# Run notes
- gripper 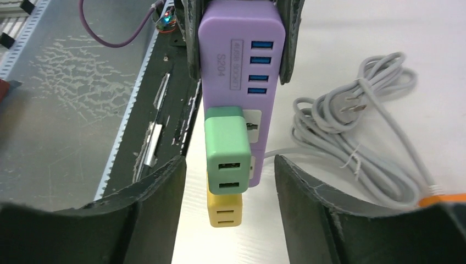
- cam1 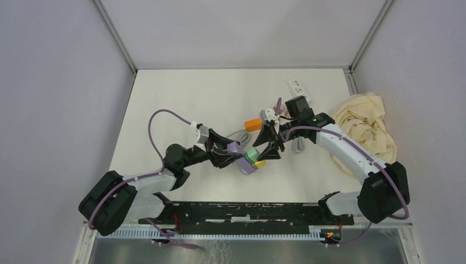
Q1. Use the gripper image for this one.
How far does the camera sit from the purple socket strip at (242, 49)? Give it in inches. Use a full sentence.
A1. Seen from the camera, the purple socket strip at (242, 49) lies at a depth of 5.4 inches.

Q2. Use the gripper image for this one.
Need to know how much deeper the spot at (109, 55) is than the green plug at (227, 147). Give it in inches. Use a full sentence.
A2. The range offset of the spot at (109, 55) beyond the green plug at (227, 147) is 13.7 inches.

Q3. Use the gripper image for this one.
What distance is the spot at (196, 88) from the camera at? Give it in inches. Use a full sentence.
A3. From the look of it, the spot at (196, 88) is 16.2 inches from the camera.

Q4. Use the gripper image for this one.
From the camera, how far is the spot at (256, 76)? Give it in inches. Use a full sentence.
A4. The depth of the spot at (256, 76) is 5.9 inches.

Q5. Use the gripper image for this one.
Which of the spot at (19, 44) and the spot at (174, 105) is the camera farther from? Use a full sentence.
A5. Out of the spot at (19, 44) and the spot at (174, 105), the one further from the camera is the spot at (19, 44).

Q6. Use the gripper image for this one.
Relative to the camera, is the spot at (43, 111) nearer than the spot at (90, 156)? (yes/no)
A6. No

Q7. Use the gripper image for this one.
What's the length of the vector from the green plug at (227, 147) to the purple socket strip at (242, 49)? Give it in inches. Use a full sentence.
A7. A straight line from the green plug at (227, 147) to the purple socket strip at (242, 49) would be 2.3 inches long.

